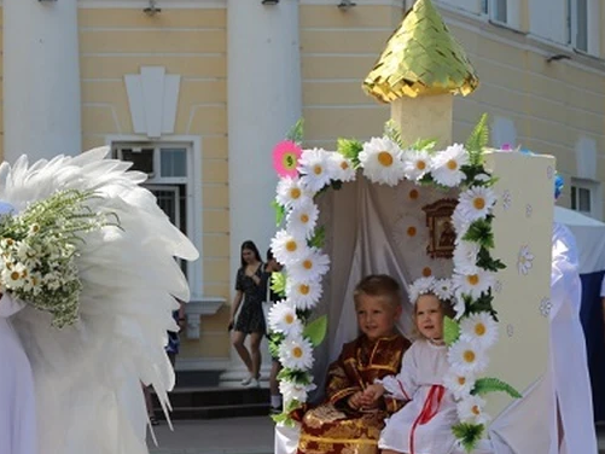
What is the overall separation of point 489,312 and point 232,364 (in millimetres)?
15209

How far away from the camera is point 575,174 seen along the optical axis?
98.0 ft

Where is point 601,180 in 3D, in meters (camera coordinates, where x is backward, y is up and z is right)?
(-30.94, 0.73, 4.69)

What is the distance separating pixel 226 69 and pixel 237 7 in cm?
76

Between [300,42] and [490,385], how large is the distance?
629 inches

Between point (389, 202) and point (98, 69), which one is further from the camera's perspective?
point (98, 69)

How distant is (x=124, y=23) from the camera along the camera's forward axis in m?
23.8

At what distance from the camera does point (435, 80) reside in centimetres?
913

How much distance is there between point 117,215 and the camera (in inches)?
336

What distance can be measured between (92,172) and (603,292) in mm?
11325

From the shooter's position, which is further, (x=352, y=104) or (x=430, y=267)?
(x=352, y=104)

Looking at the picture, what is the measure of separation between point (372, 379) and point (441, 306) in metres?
0.47

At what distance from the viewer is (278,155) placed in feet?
29.0

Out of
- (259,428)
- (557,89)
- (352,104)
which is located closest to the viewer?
(259,428)

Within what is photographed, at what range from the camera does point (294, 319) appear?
887cm

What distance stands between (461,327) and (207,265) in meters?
15.4

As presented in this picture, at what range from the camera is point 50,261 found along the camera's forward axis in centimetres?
810

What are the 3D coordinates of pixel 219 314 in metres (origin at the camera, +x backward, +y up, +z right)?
(-23.70, -1.06, -1.01)

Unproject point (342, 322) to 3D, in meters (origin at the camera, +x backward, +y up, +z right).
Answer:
(-9.42, -0.46, 0.19)

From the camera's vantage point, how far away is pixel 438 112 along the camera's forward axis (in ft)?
30.4

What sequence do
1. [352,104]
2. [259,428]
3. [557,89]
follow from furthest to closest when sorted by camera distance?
1. [557,89]
2. [352,104]
3. [259,428]

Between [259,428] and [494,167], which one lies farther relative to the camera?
[259,428]

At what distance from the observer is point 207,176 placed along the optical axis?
2382cm
